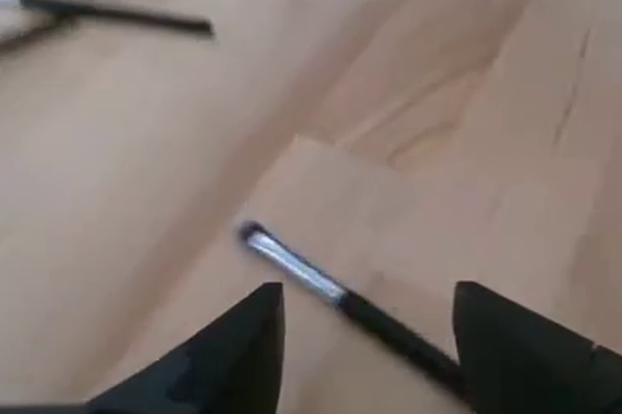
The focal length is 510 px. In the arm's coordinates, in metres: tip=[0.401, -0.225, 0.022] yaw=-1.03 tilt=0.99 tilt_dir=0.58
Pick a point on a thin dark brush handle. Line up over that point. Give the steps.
Thin dark brush handle: at (366, 315)
Spot straight below the gripper: (374, 353)
Gap right in the image ≈ -0.002 m
Gap up in the image ≈ 0.010 m
Image right, in the arm's axes = (cos(yaw), sin(yaw)) = (cos(-1.03), sin(-1.03)) = (0.515, -0.857)
Image up, in the arm's axes = (-sin(yaw), cos(yaw)) = (0.857, 0.515)
Move = gap right × image right + gap up × image up = -0.002 × (0.515, -0.857) + 0.010 × (0.857, 0.515) = (0.008, 0.007) m
Goal = tip + move = (0.401, -0.225) + (0.008, 0.007) = (0.409, -0.218) m
Distance to move = √(0.008² + 0.007²) = 0.011 m
Lined up to begin with (within 0.02 m)? 0.011 < 0.02, so yes
